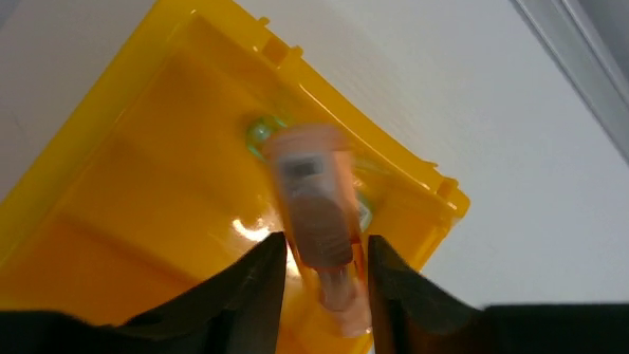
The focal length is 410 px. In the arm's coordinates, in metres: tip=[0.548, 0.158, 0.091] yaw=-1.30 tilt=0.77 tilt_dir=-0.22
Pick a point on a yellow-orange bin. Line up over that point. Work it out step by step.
Yellow-orange bin: at (137, 201)
Spot straight below the gripper: (324, 241)
Gap right in the image ≈ -0.063 m
Gap up in the image ≈ 0.005 m
Image right, in the arm's axes = (cos(yaw), sin(yaw)) = (cos(-1.30), sin(-1.30)) = (0.267, -0.964)
Image up, in the arm's axes = (-sin(yaw), cos(yaw)) = (0.964, 0.267)
Move = gap right × image right + gap up × image up = -0.063 × (0.267, -0.964) + 0.005 × (0.964, 0.267) = (-0.012, 0.062) m
Goal = tip + move = (0.548, 0.158) + (-0.012, 0.062) = (0.536, 0.220) m
Distance to move = √((-0.012)² + 0.062²) = 0.063 m
Lined up to begin with (within 0.02 m)? 0.063 ≥ 0.02, so no
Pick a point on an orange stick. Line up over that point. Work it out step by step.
Orange stick: at (312, 201)
Spot straight below the gripper: (324, 241)
Gap right in the image ≈ -0.009 m
Gap up in the image ≈ 0.019 m
Image right, in the arm's axes = (cos(yaw), sin(yaw)) = (cos(-1.30), sin(-1.30)) = (0.267, -0.964)
Image up, in the arm's axes = (-sin(yaw), cos(yaw)) = (0.964, 0.267)
Move = gap right × image right + gap up × image up = -0.009 × (0.267, -0.964) + 0.019 × (0.964, 0.267) = (0.016, 0.014) m
Goal = tip + move = (0.548, 0.158) + (0.016, 0.014) = (0.564, 0.172) m
Distance to move = √(0.016² + 0.014²) = 0.021 m
Lined up to begin with (within 0.02 m)? 0.021 ≥ 0.02, so no
